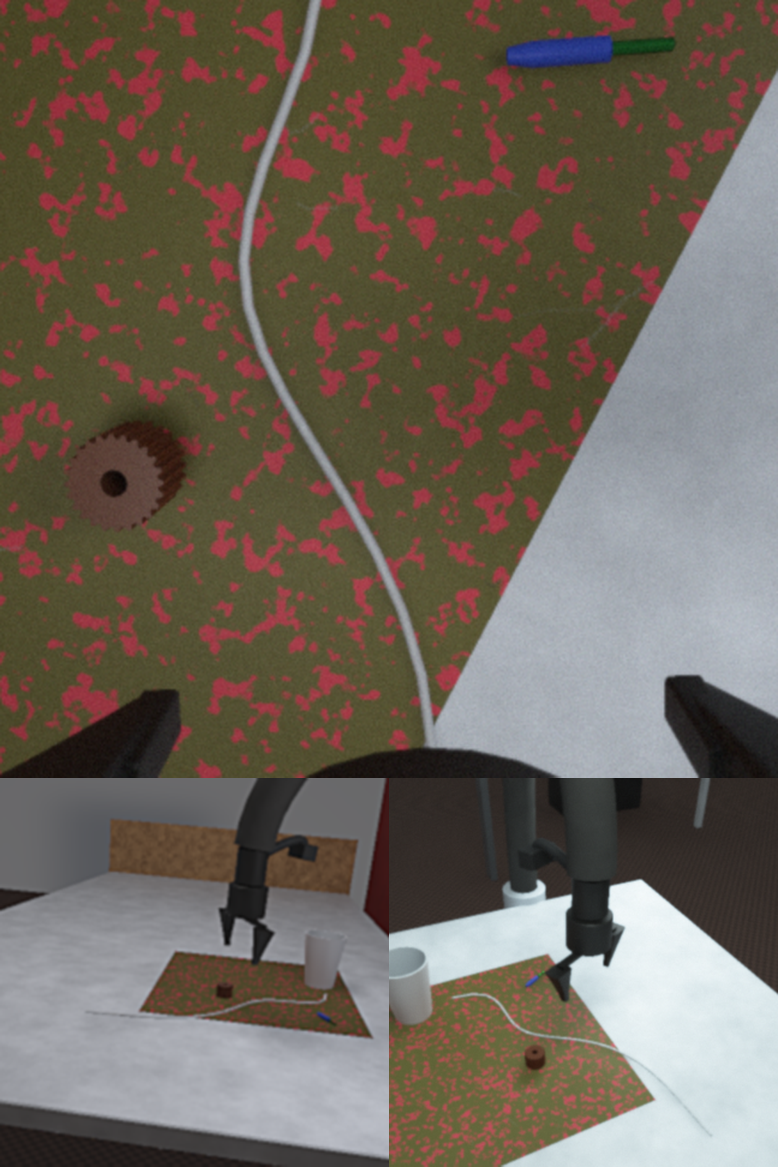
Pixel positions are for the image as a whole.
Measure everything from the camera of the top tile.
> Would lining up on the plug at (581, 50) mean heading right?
yes
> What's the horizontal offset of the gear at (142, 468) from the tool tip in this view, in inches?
Estimate: 3.0 in to the left.
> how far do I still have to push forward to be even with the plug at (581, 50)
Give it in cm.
8.9 cm forward.
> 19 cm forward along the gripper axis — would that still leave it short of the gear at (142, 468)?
no
